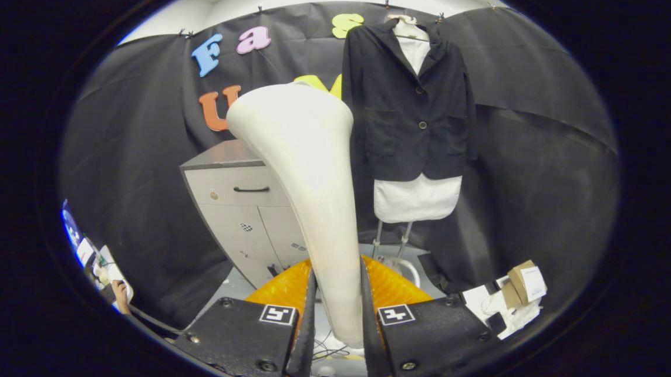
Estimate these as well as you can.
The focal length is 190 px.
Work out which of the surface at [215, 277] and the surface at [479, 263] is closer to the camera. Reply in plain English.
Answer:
The surface at [479, 263], I think.
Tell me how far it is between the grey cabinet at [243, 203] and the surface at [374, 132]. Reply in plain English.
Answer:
Best guess: 16.0in.
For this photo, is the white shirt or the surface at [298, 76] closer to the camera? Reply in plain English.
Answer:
The white shirt.
